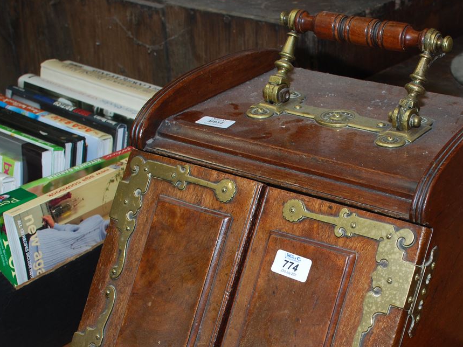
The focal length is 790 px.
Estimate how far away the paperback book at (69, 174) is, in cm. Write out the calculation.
Edges: (20, 187), (132, 147)
True size: about 21.0 cm
Size in the image = sqrt((132 - 20)^2 + (187 - 147)^2) = 119 px
Distance = focal length * true size / size in the image = 790 * 21.0 / 119 = 139.4 cm
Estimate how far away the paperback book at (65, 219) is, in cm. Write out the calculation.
Edges: (4, 227), (127, 160)
True size: about 24.1 cm
Size in the image = sqrt((127 - 4)^2 + (227 - 160)^2) = 140 px
Distance = focal length * true size / size in the image = 790 * 24.1 / 140 = 136.0 cm
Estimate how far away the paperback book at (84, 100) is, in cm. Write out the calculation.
Edges: (17, 79), (133, 119)
True size: about 25.7 cm
Size in the image = sqrt((133 - 17)^2 + (119 - 79)^2) = 123 px
Distance = focal length * true size / size in the image = 790 * 25.7 / 123 = 165.1 cm
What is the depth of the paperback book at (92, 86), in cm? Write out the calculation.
Edges: (40, 64), (152, 97)
True size: about 24.7 cm
Size in the image = sqrt((152 - 40)^2 + (97 - 64)^2) = 117 px
Distance = focal length * true size / size in the image = 790 * 24.7 / 117 = 166.8 cm
